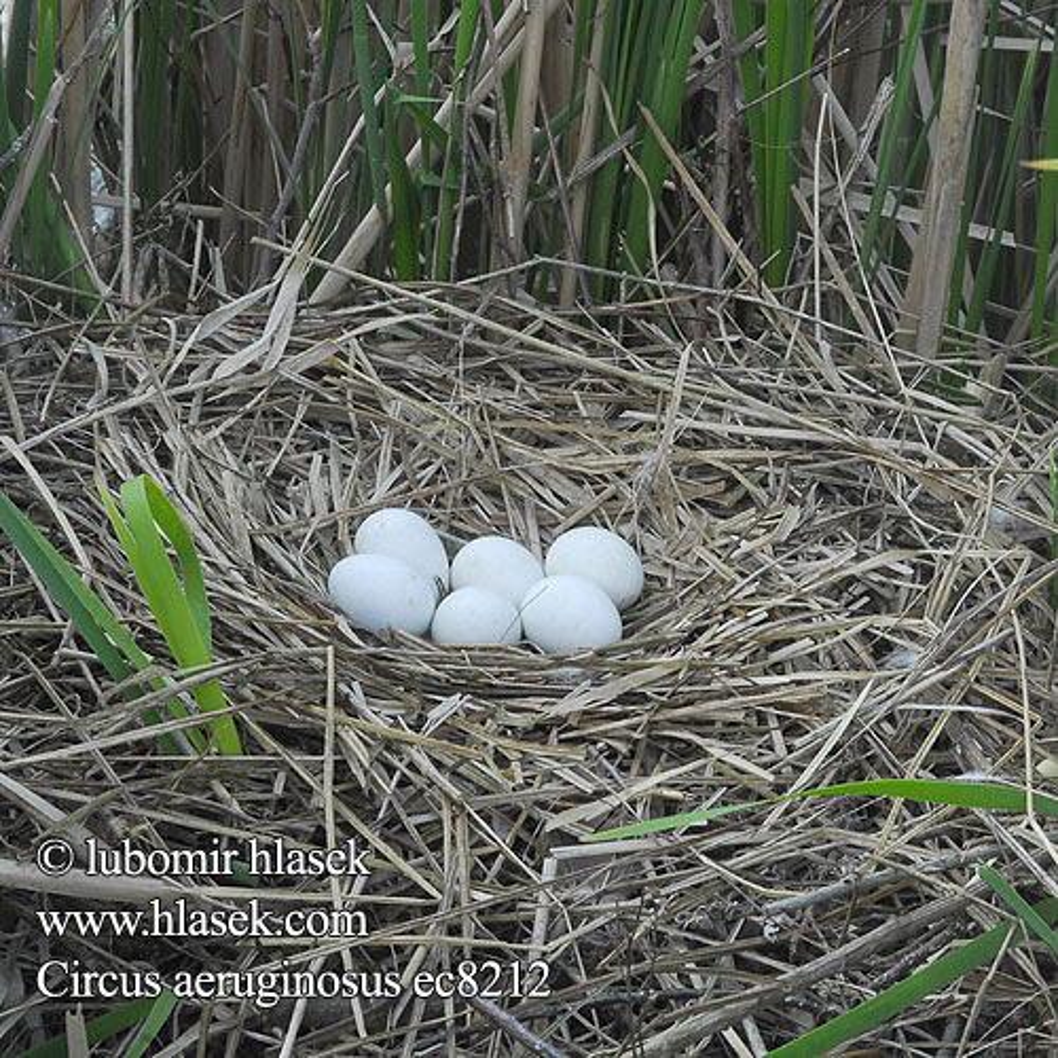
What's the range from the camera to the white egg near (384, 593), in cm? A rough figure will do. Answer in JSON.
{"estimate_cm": 108}
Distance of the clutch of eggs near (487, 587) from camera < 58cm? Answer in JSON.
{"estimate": false}
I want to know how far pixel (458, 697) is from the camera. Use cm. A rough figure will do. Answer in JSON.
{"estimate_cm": 100}
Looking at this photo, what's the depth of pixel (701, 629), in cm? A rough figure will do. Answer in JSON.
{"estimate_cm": 110}
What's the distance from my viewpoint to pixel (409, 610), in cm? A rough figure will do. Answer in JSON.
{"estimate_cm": 109}
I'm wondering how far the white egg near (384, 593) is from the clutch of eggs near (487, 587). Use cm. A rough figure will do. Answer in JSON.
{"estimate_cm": 5}
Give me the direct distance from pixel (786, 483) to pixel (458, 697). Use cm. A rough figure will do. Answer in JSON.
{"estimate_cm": 23}
